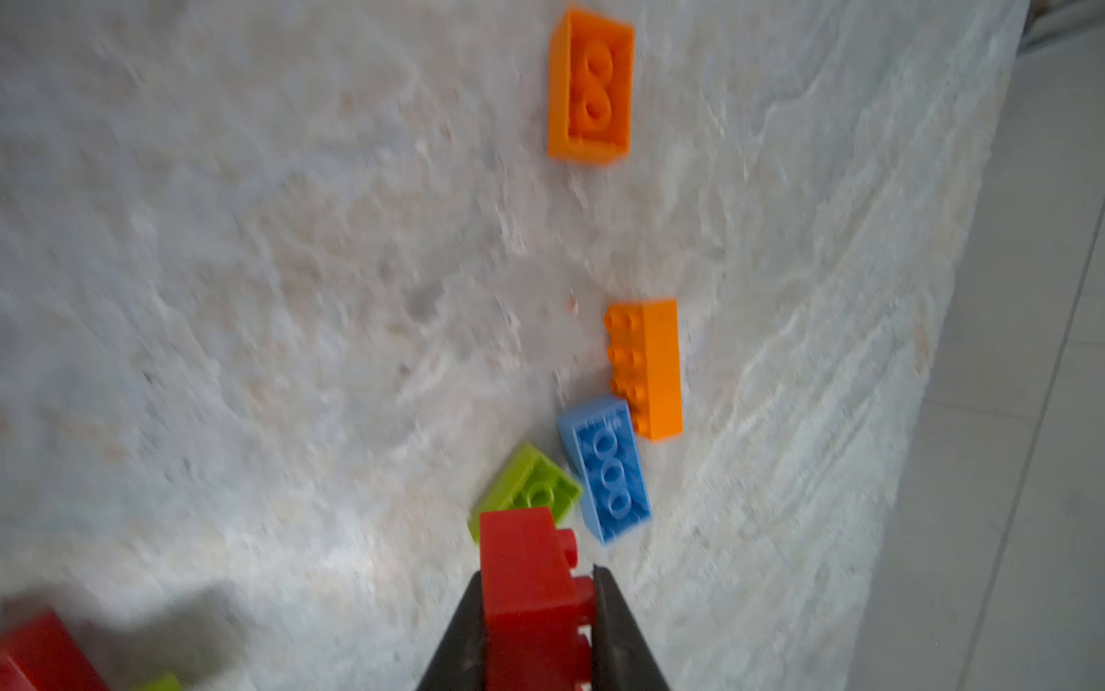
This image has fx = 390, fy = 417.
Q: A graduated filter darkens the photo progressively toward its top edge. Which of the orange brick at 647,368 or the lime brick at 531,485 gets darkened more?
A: the orange brick
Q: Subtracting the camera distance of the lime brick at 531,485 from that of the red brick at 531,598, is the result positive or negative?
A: negative
